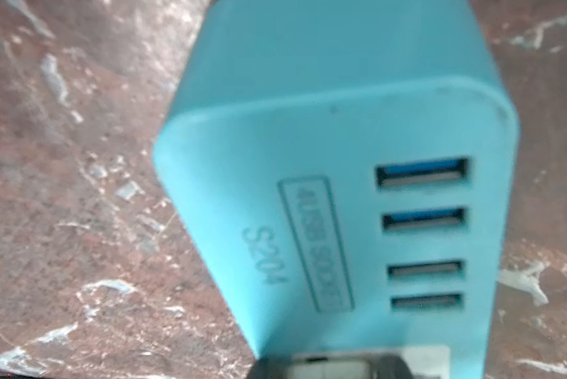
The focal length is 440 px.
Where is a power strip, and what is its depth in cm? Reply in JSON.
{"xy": [336, 146], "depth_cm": 5.8}
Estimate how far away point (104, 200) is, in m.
0.111
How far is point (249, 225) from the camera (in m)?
0.067
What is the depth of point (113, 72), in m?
0.088
